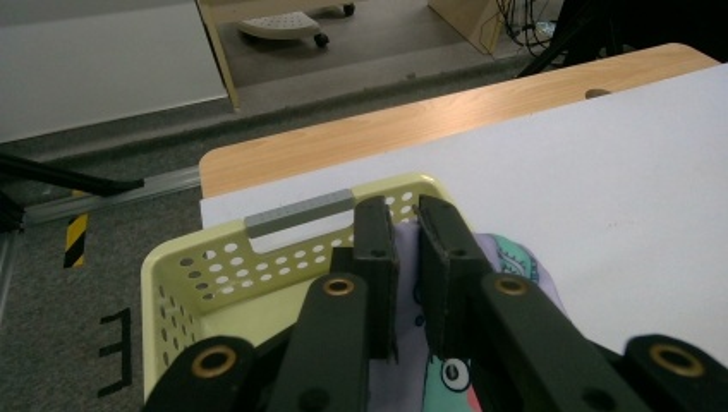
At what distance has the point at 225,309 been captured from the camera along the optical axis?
0.300 meters

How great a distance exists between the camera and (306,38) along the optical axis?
174.7cm

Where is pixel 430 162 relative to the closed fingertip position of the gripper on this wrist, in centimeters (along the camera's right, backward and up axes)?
(6.3, -29.7, 5.6)

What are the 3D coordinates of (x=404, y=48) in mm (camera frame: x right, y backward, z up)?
(183, -1703, 721)

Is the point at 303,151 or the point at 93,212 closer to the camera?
the point at 303,151

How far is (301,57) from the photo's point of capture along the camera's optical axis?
5.414ft

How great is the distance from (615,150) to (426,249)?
441 millimetres

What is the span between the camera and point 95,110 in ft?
4.056

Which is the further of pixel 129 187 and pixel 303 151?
pixel 129 187

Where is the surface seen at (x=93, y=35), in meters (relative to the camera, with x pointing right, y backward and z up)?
(-0.784, -1.070, 0.496)

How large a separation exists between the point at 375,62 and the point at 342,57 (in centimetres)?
14.9

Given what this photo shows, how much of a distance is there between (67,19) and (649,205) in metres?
1.385

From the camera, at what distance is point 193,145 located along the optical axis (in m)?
1.297

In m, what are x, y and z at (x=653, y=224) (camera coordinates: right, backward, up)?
(0.283, -0.362, -0.017)

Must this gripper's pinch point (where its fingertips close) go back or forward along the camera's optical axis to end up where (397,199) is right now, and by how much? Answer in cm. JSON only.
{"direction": "forward", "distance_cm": 17.7}

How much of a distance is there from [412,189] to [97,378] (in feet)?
3.029

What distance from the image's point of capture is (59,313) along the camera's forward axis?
0.917 metres

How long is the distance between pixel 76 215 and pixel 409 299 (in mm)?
1333

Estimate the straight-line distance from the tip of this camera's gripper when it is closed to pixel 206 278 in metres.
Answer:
0.206

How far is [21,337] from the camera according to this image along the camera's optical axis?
2.887 feet

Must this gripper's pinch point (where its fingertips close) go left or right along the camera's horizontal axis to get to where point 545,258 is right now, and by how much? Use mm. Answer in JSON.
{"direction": "right", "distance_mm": 154}

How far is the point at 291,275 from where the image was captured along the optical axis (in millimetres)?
305

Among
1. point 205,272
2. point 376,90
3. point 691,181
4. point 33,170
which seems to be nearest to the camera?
point 205,272

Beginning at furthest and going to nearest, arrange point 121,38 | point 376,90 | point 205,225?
point 376,90
point 121,38
point 205,225

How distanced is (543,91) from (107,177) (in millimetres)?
1278

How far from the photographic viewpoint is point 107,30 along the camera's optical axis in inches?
42.27

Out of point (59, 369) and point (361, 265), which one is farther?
point (59, 369)
